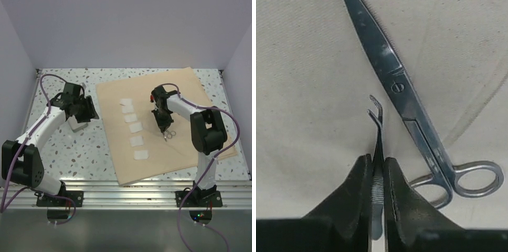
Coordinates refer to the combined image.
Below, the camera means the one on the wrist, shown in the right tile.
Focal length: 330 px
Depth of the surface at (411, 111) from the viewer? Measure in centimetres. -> Approximately 13.4 centimetres
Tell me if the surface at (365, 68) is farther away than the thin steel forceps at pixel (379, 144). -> No
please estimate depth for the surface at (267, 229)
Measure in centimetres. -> Approximately 3.3 centimetres
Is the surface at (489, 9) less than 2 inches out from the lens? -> No
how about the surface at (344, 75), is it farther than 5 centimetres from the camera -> Yes
